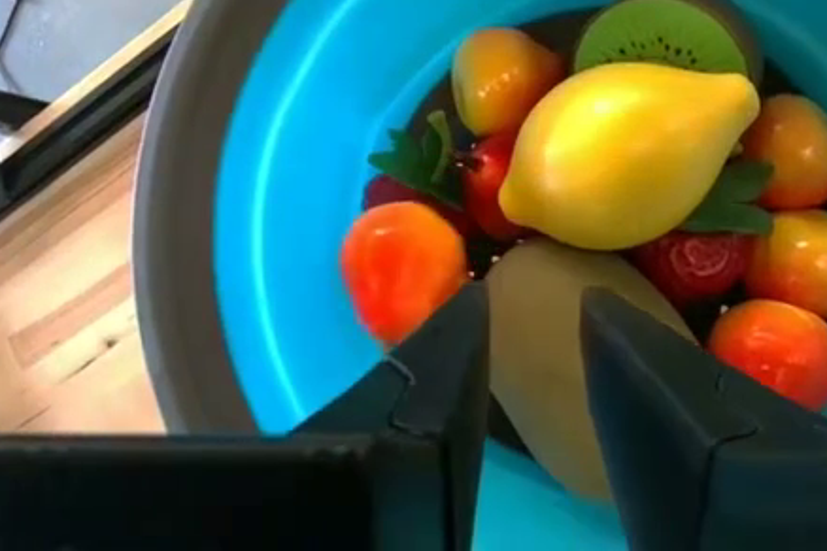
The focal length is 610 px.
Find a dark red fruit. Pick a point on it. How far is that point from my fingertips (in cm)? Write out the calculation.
Where the fingertips would meet: at (534, 323), depth ≈ 11.0 cm
Dark red fruit: at (693, 265), depth ≈ 15.5 cm
Ahead = object depth - fingertip depth = 15.5 - 11.0 = 4.5 cm
Right of the fingertips ≈ 4.5 cm
Down from the fingertips ≈ -0.7 cm
Total distance = √(ahead² + right² + down²) = √(4.5² + 4.5² + (-0.7)²) = 6.4 cm
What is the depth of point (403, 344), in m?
0.080
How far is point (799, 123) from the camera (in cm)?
15.2
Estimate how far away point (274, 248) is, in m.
0.156
